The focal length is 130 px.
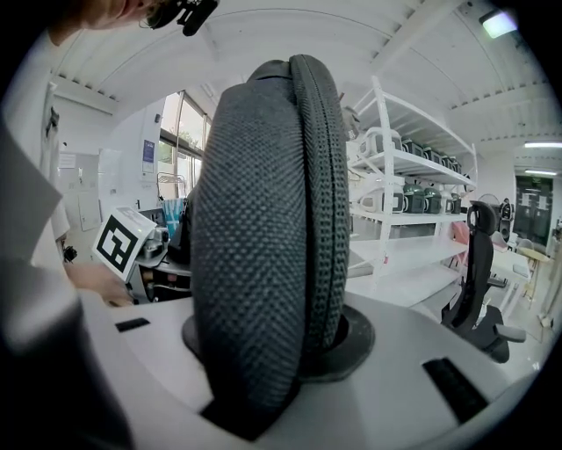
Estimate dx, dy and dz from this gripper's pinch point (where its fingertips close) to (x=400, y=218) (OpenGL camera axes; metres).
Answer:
(0.779, 0.068, -0.580)

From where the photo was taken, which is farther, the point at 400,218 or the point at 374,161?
the point at 374,161

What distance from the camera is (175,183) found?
297.5cm

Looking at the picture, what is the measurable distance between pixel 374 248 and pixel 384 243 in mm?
484

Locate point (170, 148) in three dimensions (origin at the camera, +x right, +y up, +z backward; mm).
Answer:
(-3041, 1998, -2739)

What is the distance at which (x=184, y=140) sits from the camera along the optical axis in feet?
10.571

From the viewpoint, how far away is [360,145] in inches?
35.20

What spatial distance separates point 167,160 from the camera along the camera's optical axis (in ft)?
8.739

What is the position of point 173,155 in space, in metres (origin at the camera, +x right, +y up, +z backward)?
(-3.044, 1.850, -2.896)

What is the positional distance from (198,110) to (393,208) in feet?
20.664

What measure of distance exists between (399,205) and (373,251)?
0.463 m

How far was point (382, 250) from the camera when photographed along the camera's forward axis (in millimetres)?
731

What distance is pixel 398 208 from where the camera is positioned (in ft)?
2.807

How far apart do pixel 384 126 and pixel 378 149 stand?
0.655 feet

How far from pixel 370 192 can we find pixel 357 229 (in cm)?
268.2

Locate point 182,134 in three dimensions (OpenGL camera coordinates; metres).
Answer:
(-3.025, 2.645, -3.048)

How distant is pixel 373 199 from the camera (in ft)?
2.886

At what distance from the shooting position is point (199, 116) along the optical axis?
148.75 inches

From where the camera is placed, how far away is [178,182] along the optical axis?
3.080 metres

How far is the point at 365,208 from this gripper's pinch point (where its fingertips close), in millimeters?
1120

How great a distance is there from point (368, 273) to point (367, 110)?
174.4cm

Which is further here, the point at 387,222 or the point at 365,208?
the point at 365,208
